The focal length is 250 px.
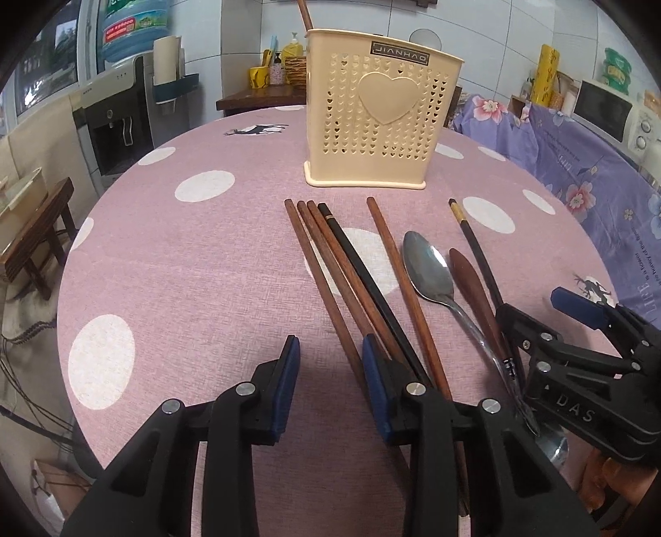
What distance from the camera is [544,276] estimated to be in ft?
0.608

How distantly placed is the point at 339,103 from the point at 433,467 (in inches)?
9.30

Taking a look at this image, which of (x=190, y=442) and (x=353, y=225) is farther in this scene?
(x=353, y=225)

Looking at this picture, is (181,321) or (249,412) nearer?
(249,412)

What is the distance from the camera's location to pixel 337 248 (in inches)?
6.96

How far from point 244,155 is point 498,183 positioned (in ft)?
1.258

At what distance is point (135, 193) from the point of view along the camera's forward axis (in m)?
0.233

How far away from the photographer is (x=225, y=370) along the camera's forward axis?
0.390ft

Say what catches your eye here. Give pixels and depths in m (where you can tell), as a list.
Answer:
- water dispenser (115, 123)
- steel spoon (429, 271): 0.160 m
- brown wooden spoon (471, 281): 0.157 m
- wooden stool (37, 231)
- cream perforated utensil holder (374, 120): 0.194 m

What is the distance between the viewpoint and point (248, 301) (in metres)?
0.149

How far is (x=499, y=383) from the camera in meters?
0.120

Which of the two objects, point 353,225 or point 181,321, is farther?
point 353,225

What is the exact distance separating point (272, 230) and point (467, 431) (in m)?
0.181

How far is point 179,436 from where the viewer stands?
5.0 cm

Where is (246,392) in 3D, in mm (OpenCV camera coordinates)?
(-26, 35, 70)

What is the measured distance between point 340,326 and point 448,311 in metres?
0.073

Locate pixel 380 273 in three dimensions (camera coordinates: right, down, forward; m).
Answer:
(0.034, -0.003, 0.171)

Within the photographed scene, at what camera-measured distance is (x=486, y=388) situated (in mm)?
118
